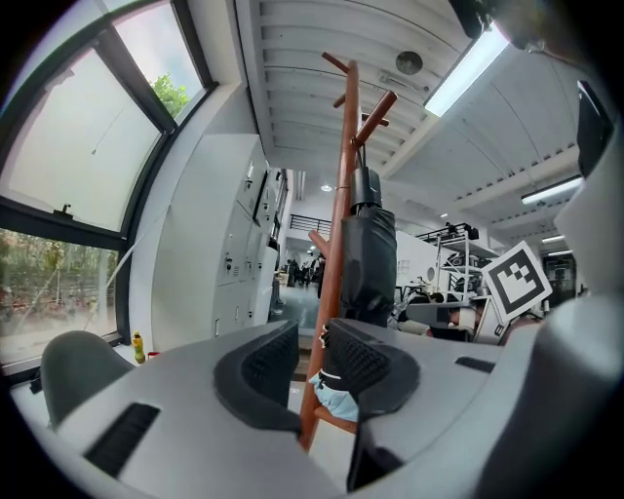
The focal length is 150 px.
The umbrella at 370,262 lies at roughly 4.7 in from the camera.
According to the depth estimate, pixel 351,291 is 4.8 in from the camera.
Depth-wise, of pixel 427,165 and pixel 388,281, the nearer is pixel 388,281.
